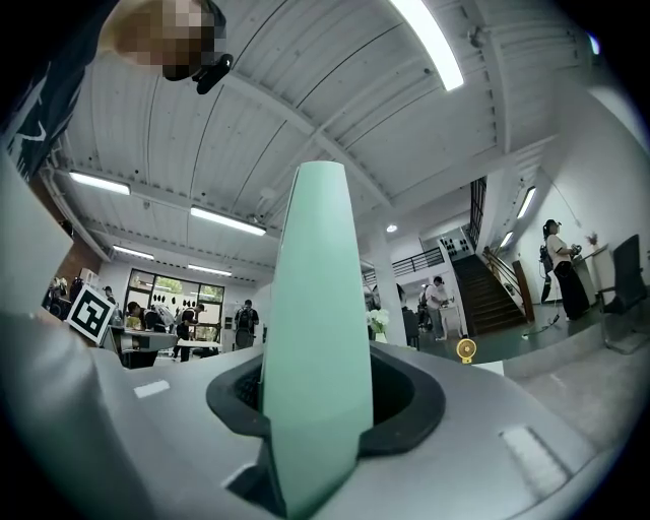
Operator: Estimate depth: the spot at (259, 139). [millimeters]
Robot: around 1361 mm
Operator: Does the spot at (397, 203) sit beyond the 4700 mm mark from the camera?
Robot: no
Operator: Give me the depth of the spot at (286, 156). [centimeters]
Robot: around 161.2 cm
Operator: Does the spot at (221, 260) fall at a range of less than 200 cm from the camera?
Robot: no
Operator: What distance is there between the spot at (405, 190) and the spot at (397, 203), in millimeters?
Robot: around 262 mm
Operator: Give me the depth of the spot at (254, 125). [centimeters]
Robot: around 120.4 cm
